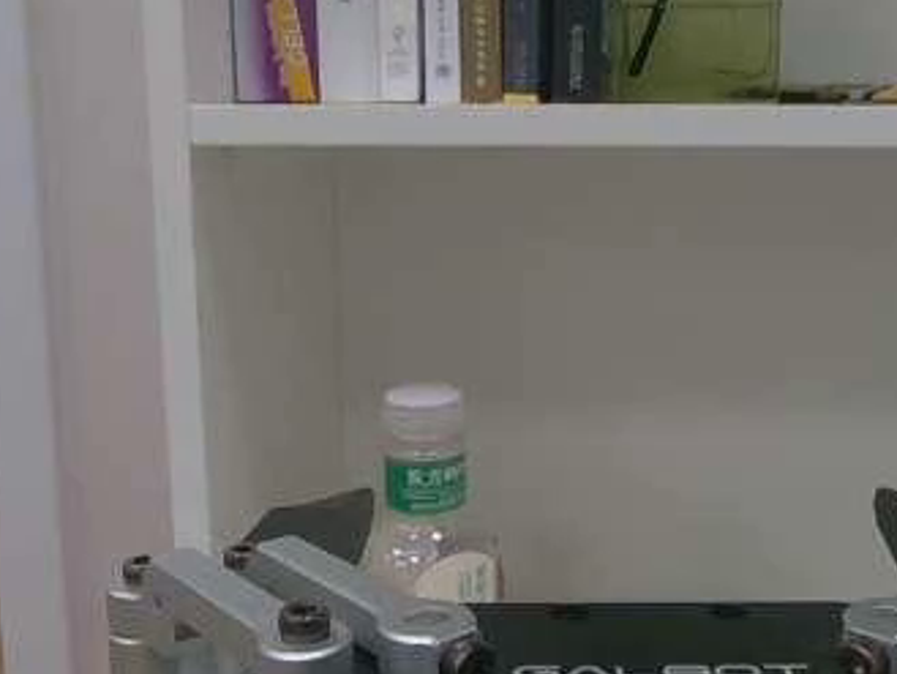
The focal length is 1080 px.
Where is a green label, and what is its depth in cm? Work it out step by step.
Pixel: (432, 487)
Endpoints: (388, 488), (464, 484)
Size in pixels = √((464 − 388)² + (488 − 484)²) = 76 px
Physical size ≈ 3.8 cm
Depth = focal length × physical size ÷ size in pixels = 1080 × 3.8 ÷ 76 = 54.0 cm
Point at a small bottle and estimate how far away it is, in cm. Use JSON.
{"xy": [715, 45], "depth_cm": 58.0}
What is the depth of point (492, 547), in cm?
55.0
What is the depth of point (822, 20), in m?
0.700
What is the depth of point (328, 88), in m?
0.538
